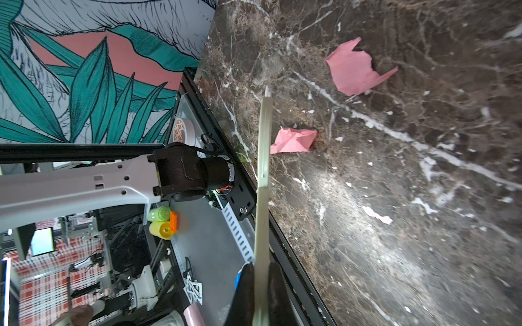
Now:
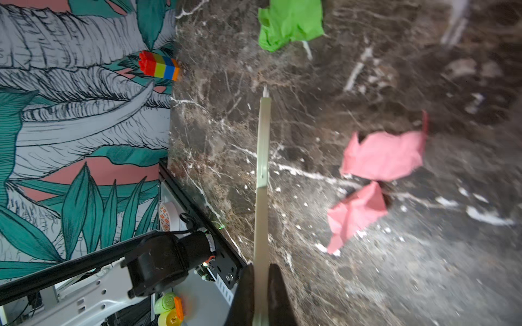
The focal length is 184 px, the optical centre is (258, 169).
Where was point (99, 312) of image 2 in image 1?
[117, 197]
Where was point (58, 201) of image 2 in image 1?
[69, 73]
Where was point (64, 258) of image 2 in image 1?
[67, 140]
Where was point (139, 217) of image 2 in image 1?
[149, 125]
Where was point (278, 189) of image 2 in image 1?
[339, 139]
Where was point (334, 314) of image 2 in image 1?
[355, 273]
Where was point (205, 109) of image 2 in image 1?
[270, 16]
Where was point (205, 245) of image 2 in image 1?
[225, 174]
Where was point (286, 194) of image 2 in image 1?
[347, 146]
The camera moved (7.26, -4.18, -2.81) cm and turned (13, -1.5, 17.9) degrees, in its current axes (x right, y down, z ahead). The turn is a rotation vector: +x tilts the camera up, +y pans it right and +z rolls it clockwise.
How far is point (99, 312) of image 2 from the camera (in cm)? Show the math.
In image 1: (117, 197)
Lens distortion: small, but non-square pixels can throw off triangulation
Estimated depth ≈ 27.2 cm
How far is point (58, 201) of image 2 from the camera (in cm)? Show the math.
In image 1: (69, 73)
Lens distortion: small, but non-square pixels can throw off triangulation
Estimated depth ≈ 45.3 cm
